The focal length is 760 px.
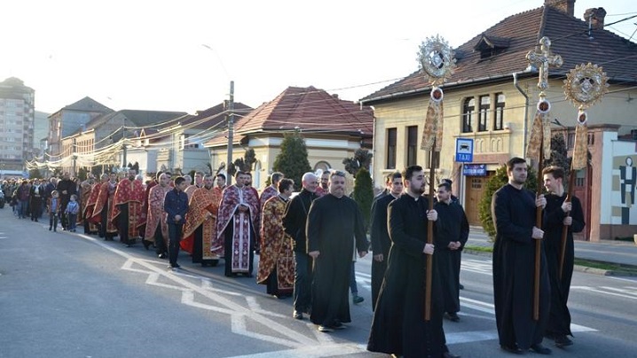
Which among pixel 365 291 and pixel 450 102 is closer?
pixel 365 291

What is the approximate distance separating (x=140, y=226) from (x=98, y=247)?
1282mm

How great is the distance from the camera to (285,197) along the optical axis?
11.4 metres

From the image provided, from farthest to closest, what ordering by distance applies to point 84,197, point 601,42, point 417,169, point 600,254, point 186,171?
point 186,171 > point 601,42 > point 84,197 > point 600,254 > point 417,169

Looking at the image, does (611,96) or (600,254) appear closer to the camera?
(600,254)

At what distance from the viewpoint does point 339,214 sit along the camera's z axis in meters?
9.15

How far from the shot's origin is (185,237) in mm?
15672

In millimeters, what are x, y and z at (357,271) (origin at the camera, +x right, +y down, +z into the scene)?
(751, 1803, 14766)

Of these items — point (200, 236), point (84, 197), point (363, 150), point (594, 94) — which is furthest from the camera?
point (363, 150)

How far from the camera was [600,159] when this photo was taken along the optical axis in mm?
26812

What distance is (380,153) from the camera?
3881cm

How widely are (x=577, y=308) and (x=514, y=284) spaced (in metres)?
3.68

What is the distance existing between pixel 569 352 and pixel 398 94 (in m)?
28.7

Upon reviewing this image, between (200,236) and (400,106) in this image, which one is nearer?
(200,236)

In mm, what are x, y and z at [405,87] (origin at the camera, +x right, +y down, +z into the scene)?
(4209, -4422, 36562)

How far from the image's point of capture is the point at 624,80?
2944 centimetres

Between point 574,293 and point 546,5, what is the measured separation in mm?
24209

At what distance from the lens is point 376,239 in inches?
368

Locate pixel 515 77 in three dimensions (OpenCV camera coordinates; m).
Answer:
(7.45, -3.83, 28.66)

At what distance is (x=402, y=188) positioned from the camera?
10312 mm

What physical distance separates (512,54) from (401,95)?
6264 millimetres

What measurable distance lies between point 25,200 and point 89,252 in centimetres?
1871

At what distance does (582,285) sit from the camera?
14414 mm
